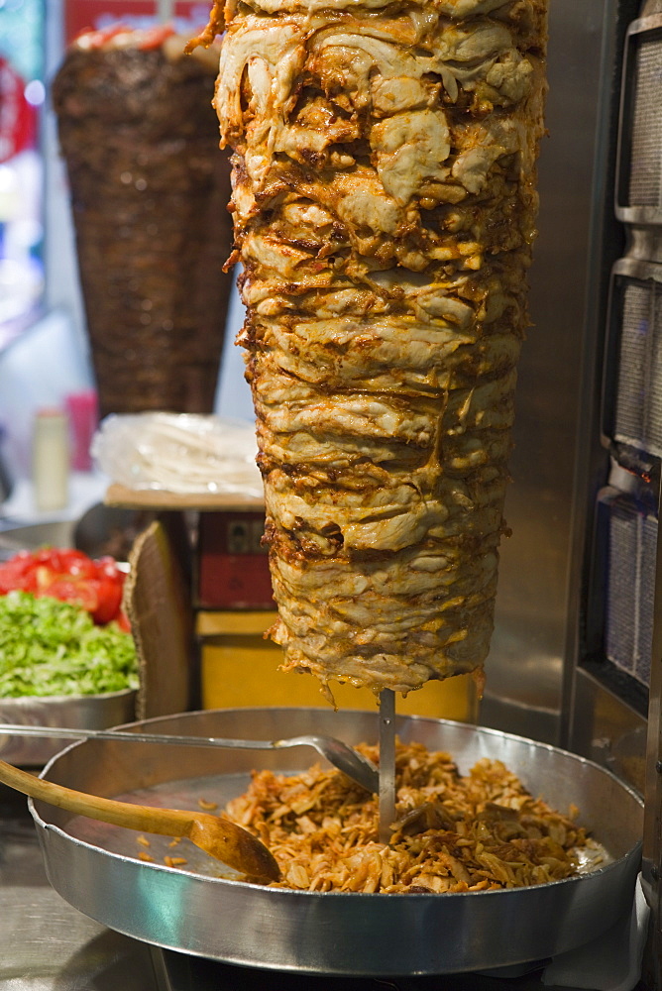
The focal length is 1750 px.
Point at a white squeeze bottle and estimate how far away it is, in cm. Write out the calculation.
Pixel: (51, 460)
Edge pixels: (50, 408), (50, 511)
Size in pixels = 511 - 408 = 103 px
Actual size ≈ 17.5 cm
Distance = focal length · actual size / size in pixels = 1750 · 17.5 / 103 = 297.3 cm
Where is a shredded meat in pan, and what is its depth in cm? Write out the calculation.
Pixel: (422, 834)
Edge pixels: (226, 811), (592, 843)
Size in pixels = √((592 - 226)² + (843 - 811)²) = 367 px
Actual size ≈ 28.1 cm
Distance = focal length · actual size / size in pixels = 1750 · 28.1 / 367 = 134.0 cm
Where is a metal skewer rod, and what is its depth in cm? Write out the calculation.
Pixel: (386, 763)
Edge pixels: (386, 842), (387, 690)
Size in pixels = √((387 - 386)² + (842 - 690)²) = 152 px
Actual size ≈ 11.3 cm
Distance = focal length · actual size / size in pixels = 1750 · 11.3 / 152 = 130.1 cm
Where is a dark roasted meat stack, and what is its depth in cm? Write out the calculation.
Pixel: (148, 215)
Edge pixels: (130, 31), (165, 408)
Size in pixels = √((165 - 130)² + (408 - 31)²) = 379 px
Actual size ≈ 49.9 cm
Distance = focal length · actual size / size in pixels = 1750 · 49.9 / 379 = 230.4 cm
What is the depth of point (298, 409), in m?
1.178
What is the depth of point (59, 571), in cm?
197.4
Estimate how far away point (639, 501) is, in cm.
143.3
